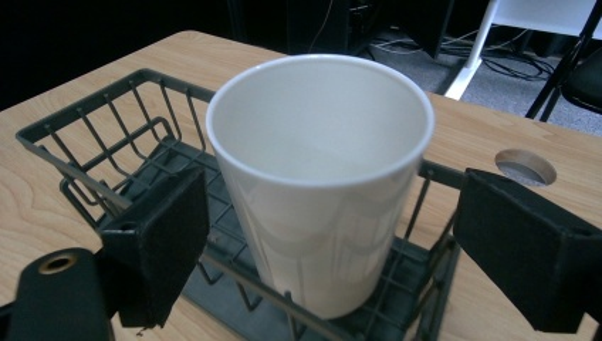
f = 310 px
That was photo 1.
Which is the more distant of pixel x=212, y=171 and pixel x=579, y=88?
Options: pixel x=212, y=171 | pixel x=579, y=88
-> pixel x=579, y=88
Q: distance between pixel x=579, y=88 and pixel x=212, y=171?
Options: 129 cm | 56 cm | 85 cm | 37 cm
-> 85 cm
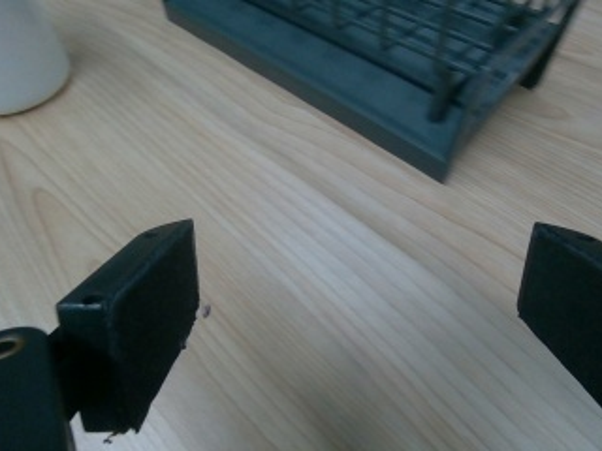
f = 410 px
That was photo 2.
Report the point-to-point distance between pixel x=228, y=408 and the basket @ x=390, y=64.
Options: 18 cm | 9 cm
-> 18 cm
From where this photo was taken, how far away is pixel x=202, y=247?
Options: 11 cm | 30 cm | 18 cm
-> 18 cm
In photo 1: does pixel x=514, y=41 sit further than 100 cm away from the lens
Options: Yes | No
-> Yes
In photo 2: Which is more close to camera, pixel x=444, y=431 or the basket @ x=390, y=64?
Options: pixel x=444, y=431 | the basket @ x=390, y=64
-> pixel x=444, y=431
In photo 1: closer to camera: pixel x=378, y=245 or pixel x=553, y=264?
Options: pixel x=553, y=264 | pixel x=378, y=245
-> pixel x=553, y=264
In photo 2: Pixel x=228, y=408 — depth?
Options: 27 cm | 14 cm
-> 14 cm
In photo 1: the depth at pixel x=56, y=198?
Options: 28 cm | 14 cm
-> 28 cm
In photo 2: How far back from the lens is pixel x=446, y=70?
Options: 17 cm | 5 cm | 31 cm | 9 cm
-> 17 cm
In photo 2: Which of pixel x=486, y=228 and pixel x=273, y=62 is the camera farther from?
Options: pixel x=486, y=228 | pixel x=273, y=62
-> pixel x=273, y=62
